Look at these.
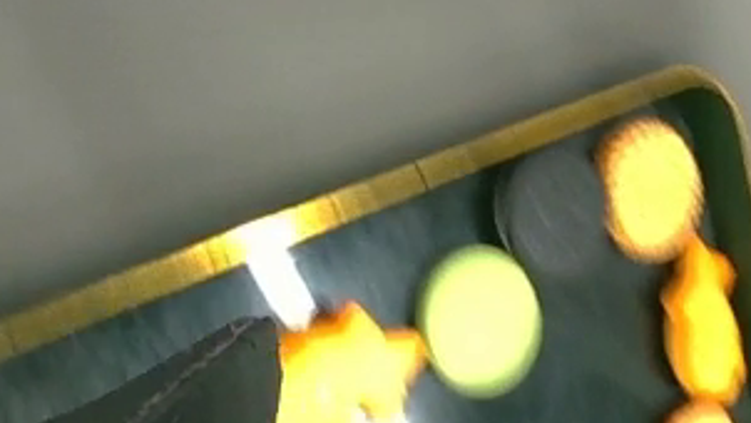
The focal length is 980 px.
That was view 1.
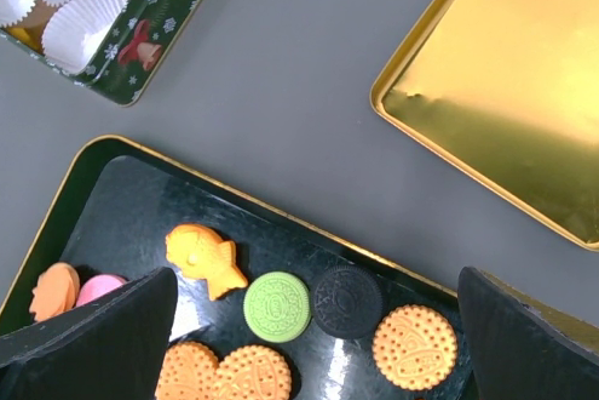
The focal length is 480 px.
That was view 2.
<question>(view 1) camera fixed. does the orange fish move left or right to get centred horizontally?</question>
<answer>left</answer>
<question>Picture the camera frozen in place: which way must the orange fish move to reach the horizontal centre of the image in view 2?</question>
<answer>right</answer>
